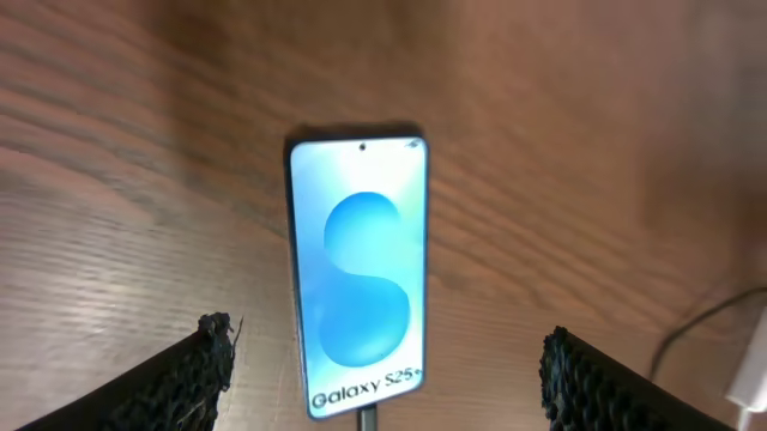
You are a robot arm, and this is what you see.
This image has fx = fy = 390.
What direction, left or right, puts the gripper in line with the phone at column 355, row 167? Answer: Left
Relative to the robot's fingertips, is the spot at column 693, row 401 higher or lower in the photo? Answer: Lower
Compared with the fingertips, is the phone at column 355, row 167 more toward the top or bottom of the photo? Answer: Top
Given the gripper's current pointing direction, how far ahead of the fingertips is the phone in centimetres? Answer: About 11 cm
